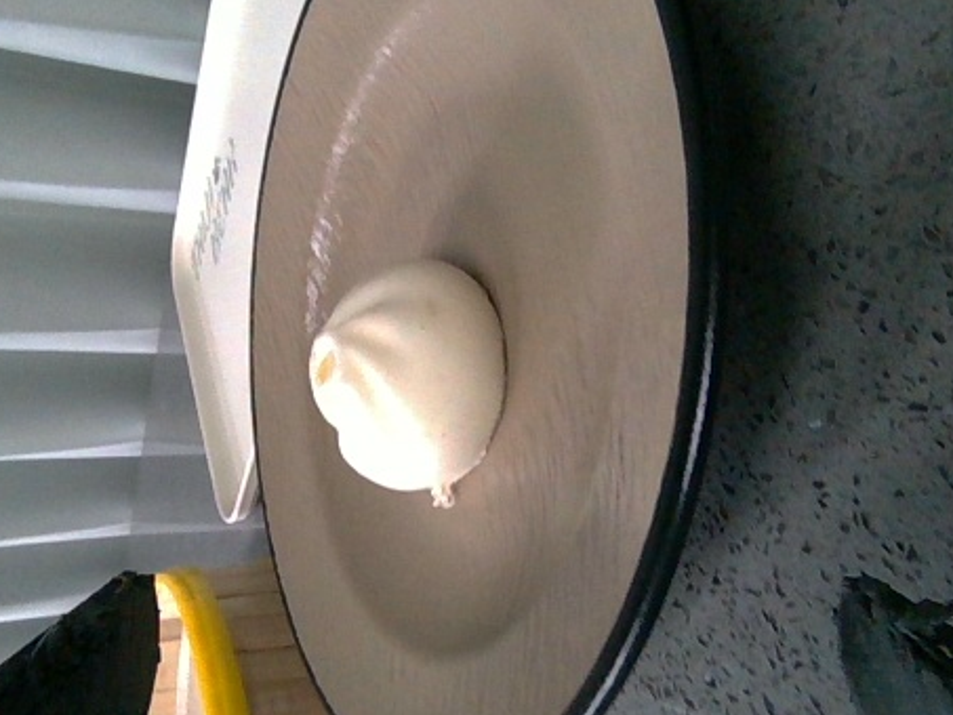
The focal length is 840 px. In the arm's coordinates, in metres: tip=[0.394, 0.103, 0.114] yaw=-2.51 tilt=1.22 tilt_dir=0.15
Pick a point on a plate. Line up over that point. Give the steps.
Plate: at (489, 106)
Spot straight below the gripper: (921, 544)
Gap right in the picture ≈ -0.101 m
Gap up in the picture ≈ 0.089 m
Picture right, in the arm's axes = (cos(yaw), sin(yaw)) = (cos(-2.51), sin(-2.51)) = (-0.807, -0.590)
Picture up, in the arm's axes = (-sin(yaw), cos(yaw)) = (0.590, -0.807)
Move = gap right · picture right + gap up · picture up = -0.101 · (-0.807, -0.590) + 0.089 · (0.590, -0.807) = (0.134, -0.012) m
Goal = tip + move = (0.394, 0.103) + (0.134, -0.012) = (0.528, 0.091) m
Distance to move = √(0.134² + (-0.012)²) = 0.135 m
Lined up to begin with (within 0.02 m)? 0.135 ≥ 0.02, so no
